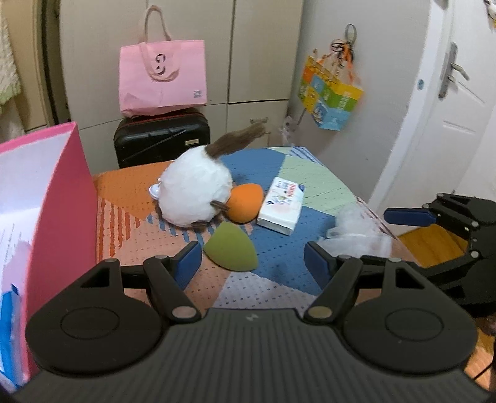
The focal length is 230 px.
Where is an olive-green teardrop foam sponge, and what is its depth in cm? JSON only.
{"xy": [231, 250], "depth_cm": 20.0}
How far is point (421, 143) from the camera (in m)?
0.666
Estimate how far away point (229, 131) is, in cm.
110.1
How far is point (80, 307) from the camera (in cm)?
5.0
